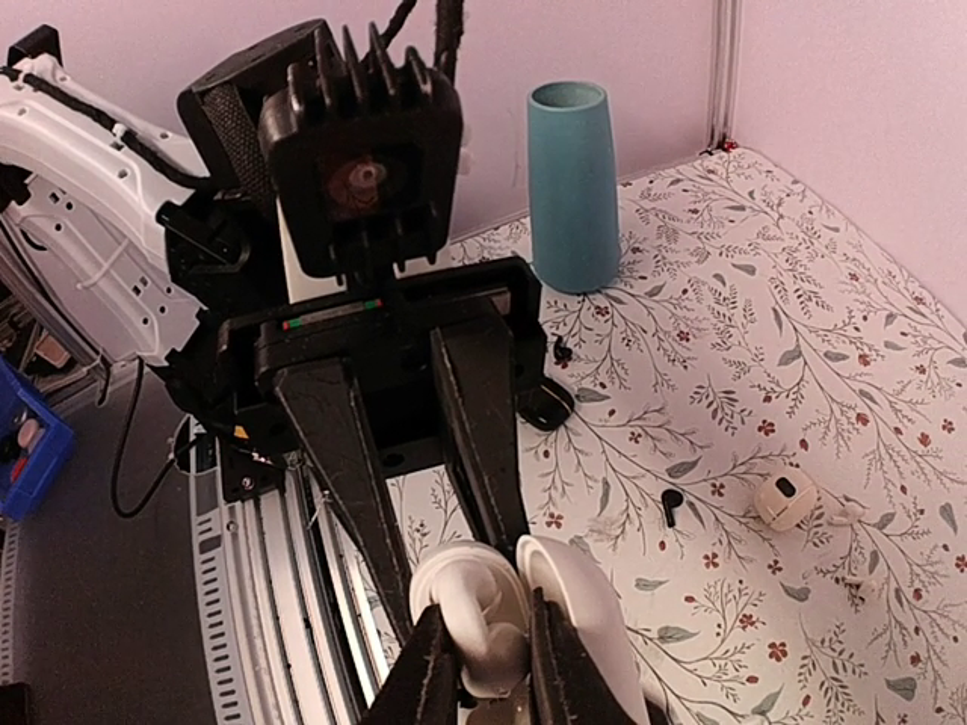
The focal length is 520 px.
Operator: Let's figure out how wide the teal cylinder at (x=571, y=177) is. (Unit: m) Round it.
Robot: 0.08 m
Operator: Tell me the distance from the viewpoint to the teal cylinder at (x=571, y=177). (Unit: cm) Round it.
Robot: 44 cm
